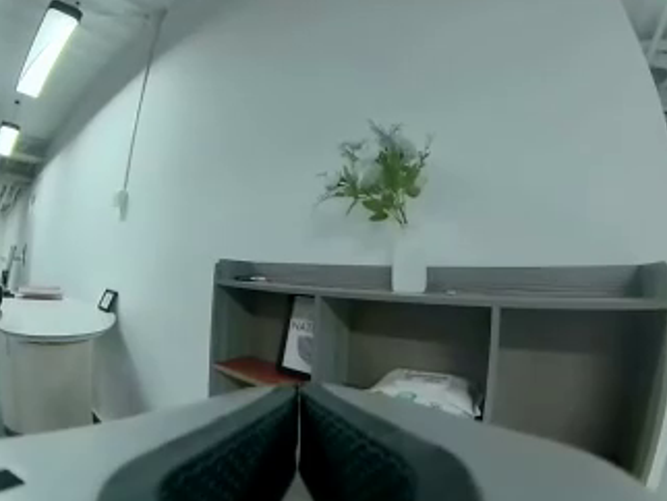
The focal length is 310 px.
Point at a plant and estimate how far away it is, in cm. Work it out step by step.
Position in the image: (382, 172)
Edge pixels: (363, 206), (394, 125)
Span in pixels = √((394 − 363)² + (206 − 125)²) = 87 px
Physical span ≈ 16.5 cm
Depth = focal length × physical span ÷ span in pixels = 310 × 16.5 ÷ 87 = 58.8 cm
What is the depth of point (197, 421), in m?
0.075
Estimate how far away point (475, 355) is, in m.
0.510
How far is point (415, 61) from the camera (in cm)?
67.2
